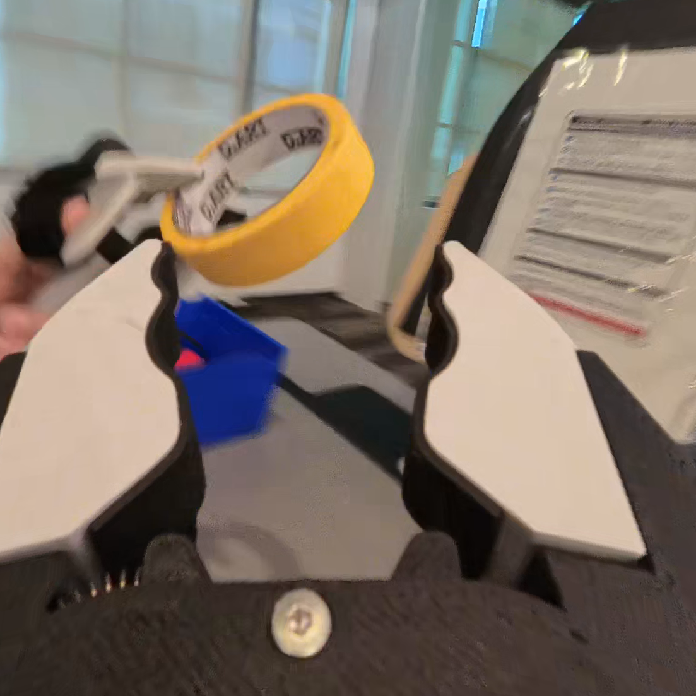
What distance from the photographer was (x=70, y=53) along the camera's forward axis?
7.583 feet

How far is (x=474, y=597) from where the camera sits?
2.29 inches

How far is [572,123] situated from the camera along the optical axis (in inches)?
17.43

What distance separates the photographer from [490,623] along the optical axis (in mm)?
56

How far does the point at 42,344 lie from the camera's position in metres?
0.088

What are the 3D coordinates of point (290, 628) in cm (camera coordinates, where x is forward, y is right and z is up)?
(5.7, -0.6, -2.7)

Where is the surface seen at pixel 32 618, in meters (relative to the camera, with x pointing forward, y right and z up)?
(0.057, -0.034, -0.028)

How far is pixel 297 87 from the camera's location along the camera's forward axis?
10.505 ft

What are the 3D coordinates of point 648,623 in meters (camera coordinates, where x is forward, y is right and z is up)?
(0.062, 0.031, -0.028)

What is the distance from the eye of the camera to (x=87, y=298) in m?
0.099

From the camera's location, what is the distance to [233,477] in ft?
1.640

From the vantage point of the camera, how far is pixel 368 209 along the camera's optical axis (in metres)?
3.627
